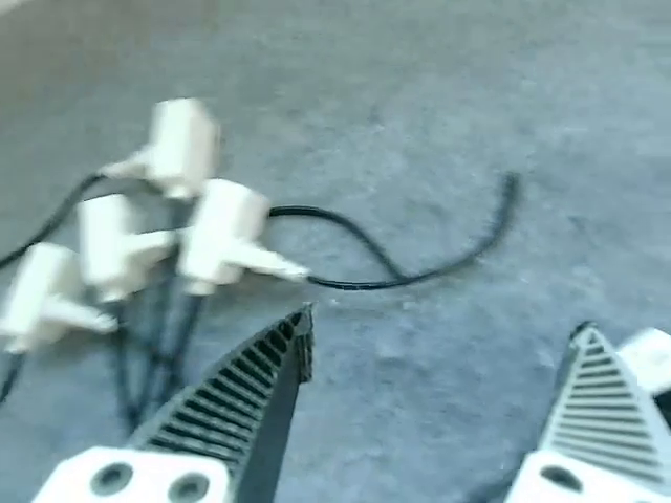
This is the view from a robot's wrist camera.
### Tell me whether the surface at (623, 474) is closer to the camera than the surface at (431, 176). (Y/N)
Y.

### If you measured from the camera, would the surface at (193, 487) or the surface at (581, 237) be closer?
The surface at (193, 487).

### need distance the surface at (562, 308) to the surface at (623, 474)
Around 13.6 cm.

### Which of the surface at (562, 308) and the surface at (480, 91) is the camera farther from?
The surface at (480, 91).

